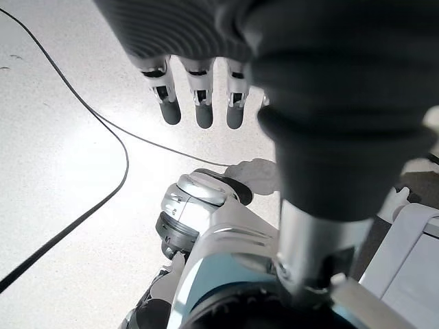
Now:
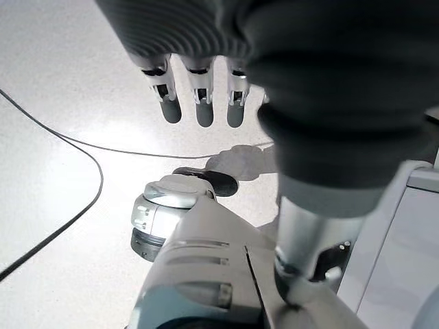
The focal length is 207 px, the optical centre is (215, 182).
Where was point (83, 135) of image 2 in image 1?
[119, 120]
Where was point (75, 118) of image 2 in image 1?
[116, 103]
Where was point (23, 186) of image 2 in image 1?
[53, 156]
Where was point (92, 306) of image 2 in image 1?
[88, 284]
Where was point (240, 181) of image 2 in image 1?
[255, 194]
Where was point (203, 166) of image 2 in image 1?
[222, 172]
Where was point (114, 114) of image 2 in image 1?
[152, 107]
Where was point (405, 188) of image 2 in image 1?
[421, 234]
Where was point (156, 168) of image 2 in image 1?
[179, 166]
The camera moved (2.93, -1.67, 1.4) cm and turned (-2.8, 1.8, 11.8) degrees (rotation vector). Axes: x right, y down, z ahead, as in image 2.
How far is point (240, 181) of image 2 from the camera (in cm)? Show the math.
Same point in image 1: (255, 194)
Lens distortion: small
Without the rotation = (255, 194) rotated by (2.8, -1.8, -11.8) degrees = (249, 176)
Parallax in x = 249 - 240 = 9 px, too small to triangulate
Depth by eye ≈ 66.3 cm
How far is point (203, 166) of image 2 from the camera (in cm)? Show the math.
Same point in image 1: (222, 172)
Lens distortion: small
Without the rotation = (222, 172) rotated by (2.8, -1.8, -11.8) degrees = (212, 161)
Parallax in x = 212 - 203 = 9 px, too small to triangulate
Depth by eye ≈ 60.9 cm
